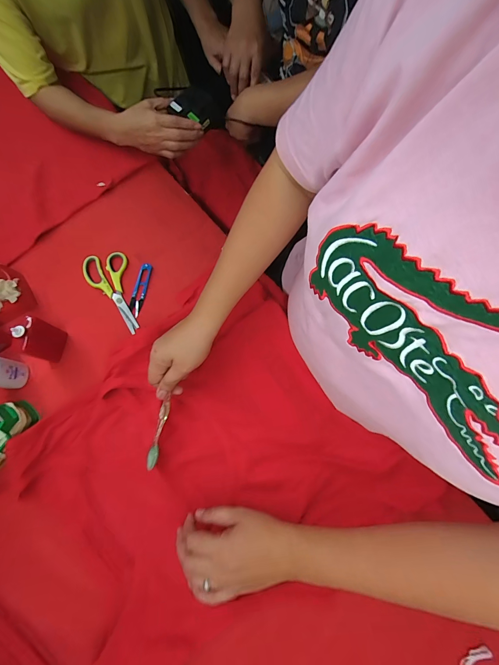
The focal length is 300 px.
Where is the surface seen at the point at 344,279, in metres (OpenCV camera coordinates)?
(0.074, -0.042, 0.247)

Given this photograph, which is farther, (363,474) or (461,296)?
(363,474)

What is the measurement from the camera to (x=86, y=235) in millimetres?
549

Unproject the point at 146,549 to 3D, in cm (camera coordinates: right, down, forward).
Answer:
(-15.7, 32.3, 45.9)

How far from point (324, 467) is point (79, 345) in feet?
1.51

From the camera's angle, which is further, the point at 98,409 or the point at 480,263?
the point at 98,409

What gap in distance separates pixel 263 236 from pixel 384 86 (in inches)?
9.04

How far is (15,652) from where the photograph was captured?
396mm

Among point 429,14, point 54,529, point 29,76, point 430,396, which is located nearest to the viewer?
point 429,14

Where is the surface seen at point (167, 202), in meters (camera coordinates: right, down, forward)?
(-0.164, -0.255, 0.576)

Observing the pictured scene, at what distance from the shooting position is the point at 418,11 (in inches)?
6.20

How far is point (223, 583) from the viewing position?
374mm

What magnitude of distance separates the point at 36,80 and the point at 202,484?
2.661ft

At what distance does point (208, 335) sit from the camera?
0.42 m

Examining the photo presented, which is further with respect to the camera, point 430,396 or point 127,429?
point 127,429

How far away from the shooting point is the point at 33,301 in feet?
1.74

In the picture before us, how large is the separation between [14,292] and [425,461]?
60.3 cm

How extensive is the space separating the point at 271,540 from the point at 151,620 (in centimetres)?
22.5

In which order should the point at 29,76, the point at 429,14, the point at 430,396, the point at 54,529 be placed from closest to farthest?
the point at 429,14
the point at 430,396
the point at 54,529
the point at 29,76

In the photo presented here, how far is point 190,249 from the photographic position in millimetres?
589

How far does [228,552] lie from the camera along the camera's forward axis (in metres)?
0.37

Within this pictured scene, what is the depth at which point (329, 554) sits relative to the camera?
1.177 feet

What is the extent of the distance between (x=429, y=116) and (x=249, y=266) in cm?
26.4
